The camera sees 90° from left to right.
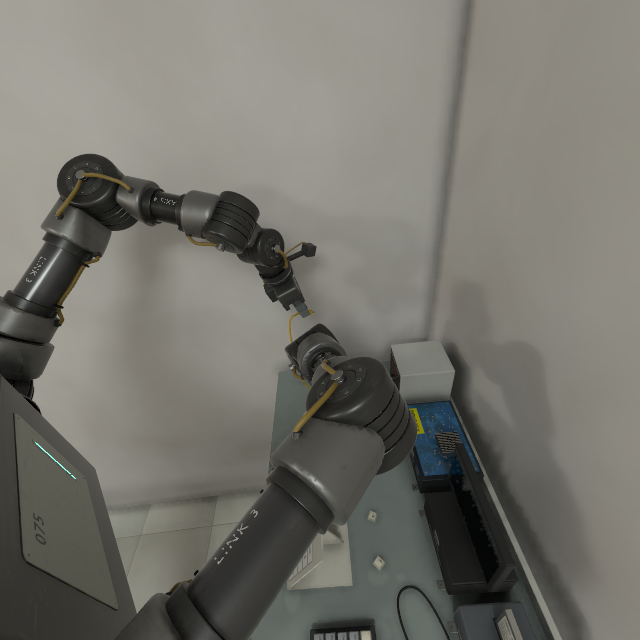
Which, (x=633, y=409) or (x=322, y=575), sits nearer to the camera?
(x=633, y=409)

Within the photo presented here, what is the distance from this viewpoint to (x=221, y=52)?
597 millimetres

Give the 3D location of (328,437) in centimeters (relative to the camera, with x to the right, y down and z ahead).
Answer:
(0.8, 10.9, 29.7)

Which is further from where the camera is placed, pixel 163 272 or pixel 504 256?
pixel 163 272

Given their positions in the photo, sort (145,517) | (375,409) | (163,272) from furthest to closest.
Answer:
(145,517) → (163,272) → (375,409)

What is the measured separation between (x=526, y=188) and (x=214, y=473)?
1525mm

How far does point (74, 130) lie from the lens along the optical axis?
650mm

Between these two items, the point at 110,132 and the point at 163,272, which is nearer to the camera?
the point at 110,132

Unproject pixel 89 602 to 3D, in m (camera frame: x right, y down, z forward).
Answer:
(-0.233, 0.285, 0.323)

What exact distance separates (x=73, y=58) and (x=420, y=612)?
116.9 cm

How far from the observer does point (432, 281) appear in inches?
36.62

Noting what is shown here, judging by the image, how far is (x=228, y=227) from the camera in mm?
520

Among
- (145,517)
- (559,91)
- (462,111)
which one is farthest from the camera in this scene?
(145,517)

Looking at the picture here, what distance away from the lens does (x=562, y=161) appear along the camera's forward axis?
0.422m

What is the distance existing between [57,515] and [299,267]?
2.201ft

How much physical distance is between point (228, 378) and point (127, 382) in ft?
1.090

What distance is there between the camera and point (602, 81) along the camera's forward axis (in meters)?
0.354

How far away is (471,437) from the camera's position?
82.1cm

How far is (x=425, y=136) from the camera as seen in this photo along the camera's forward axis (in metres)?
0.706

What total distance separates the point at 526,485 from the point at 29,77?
3.955ft

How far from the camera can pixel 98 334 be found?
0.949 metres

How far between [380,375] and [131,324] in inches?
34.16

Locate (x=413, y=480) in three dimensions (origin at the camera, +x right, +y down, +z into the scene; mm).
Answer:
(215, 369, 735)
